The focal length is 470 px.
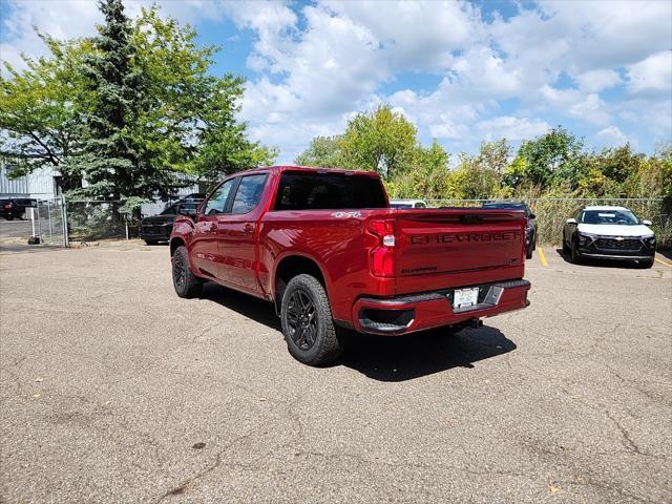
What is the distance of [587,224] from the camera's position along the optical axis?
13.1 meters

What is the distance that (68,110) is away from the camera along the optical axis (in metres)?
22.5

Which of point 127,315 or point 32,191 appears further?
point 32,191

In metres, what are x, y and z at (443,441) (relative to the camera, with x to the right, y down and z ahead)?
(0.72, 1.27, 3.16)

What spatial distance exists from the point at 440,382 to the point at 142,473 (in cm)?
252

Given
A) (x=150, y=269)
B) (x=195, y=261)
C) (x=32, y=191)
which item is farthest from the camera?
(x=32, y=191)

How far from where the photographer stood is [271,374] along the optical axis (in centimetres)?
438

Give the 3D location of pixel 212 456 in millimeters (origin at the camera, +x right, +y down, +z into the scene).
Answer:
(-773, 1279, 2955)

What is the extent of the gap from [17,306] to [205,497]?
21.0ft

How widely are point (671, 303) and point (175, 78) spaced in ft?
71.7

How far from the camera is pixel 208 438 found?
3174 millimetres

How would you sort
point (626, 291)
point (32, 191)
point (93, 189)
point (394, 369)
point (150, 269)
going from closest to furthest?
point (394, 369) < point (626, 291) < point (150, 269) < point (93, 189) < point (32, 191)

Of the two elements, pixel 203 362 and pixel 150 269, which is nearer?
pixel 203 362

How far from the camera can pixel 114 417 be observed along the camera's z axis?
3.49 metres

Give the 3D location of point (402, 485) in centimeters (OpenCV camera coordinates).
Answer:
(38, 132, 266)

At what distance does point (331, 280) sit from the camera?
421cm

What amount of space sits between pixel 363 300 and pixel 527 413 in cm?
151

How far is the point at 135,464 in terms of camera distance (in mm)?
2861

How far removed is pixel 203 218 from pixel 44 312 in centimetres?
270

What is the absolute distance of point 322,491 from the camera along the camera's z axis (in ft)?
8.54

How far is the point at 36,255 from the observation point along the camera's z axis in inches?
590

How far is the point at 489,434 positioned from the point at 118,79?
2148cm

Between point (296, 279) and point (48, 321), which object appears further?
point (48, 321)
